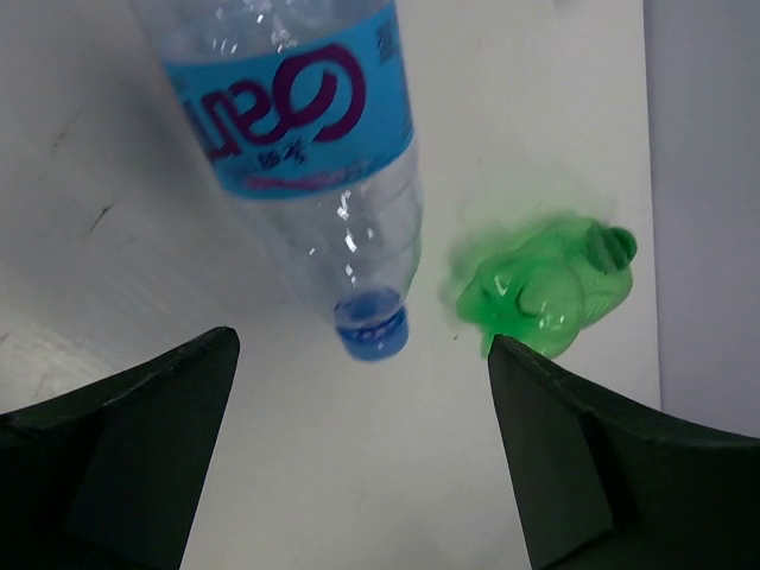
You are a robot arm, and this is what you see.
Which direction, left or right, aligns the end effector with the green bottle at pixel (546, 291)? Right
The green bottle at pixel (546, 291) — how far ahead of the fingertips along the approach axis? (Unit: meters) 0.059 m
